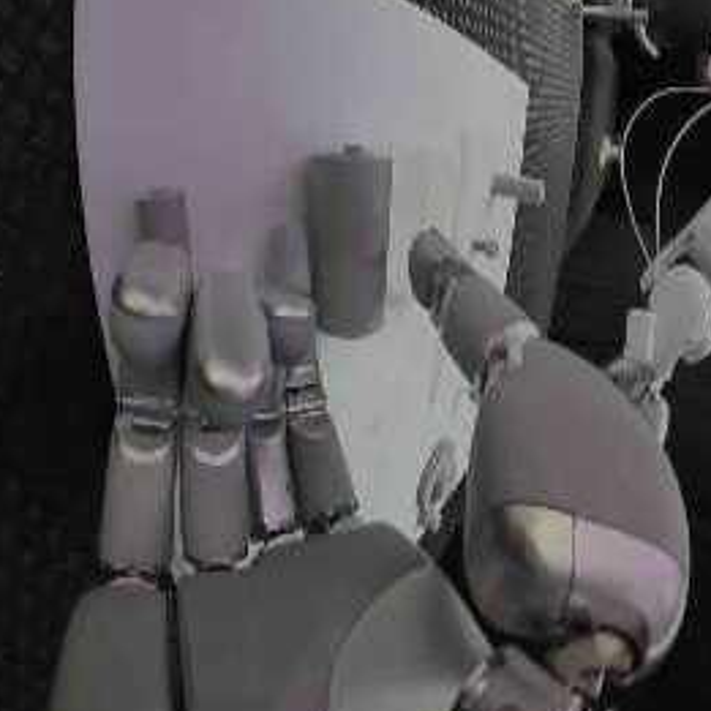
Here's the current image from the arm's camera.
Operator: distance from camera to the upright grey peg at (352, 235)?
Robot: In camera coordinates, the upright grey peg at (352, 235) has a depth of 12.9 cm.
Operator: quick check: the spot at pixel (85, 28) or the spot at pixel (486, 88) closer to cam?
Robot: Between the spot at pixel (85, 28) and the spot at pixel (486, 88), the one that comes first in depth is the spot at pixel (85, 28).
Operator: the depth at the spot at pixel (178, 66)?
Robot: The camera is separated from the spot at pixel (178, 66) by 8.9 cm.
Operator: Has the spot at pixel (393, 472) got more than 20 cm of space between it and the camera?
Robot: yes
